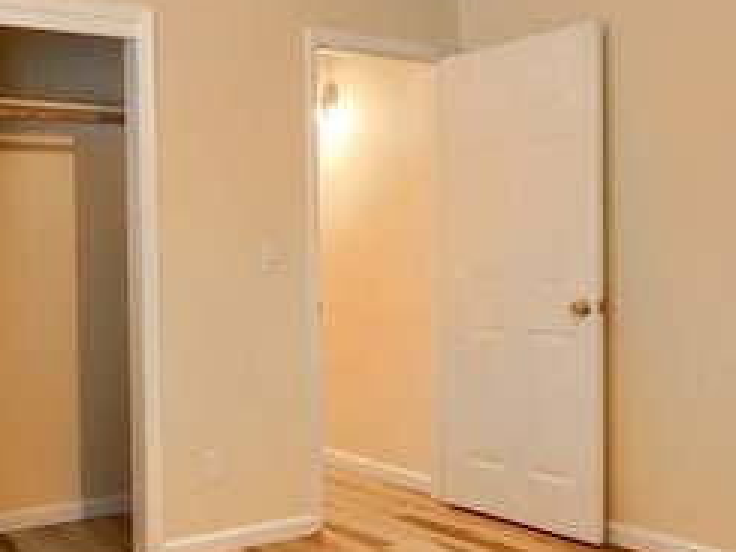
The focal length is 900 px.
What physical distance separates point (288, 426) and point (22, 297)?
1.29 metres

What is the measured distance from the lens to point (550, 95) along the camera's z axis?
4.03m

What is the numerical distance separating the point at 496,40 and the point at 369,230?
112 centimetres

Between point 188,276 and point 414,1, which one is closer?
point 188,276

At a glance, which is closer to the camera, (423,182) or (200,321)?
(200,321)

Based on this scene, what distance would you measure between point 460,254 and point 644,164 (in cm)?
84

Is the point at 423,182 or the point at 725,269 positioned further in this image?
the point at 423,182

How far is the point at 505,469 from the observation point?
420 centimetres

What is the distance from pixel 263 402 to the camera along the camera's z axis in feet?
12.2

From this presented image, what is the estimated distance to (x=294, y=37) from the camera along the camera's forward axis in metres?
3.84

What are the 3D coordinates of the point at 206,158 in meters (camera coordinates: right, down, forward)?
(-0.65, -0.47, 3.56)

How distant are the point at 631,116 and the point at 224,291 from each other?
68.5 inches

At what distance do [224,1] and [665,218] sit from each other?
190 centimetres

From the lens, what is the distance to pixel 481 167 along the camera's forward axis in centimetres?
425

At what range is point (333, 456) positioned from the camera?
5098 mm

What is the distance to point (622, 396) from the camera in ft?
13.0

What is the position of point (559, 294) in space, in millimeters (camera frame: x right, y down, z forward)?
(735, 77, 3995)

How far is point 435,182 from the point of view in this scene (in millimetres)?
4430

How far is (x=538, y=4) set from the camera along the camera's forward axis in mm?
4190

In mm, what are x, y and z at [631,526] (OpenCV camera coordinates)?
(993, 998, 3932)

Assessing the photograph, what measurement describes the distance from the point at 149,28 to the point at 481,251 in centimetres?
179
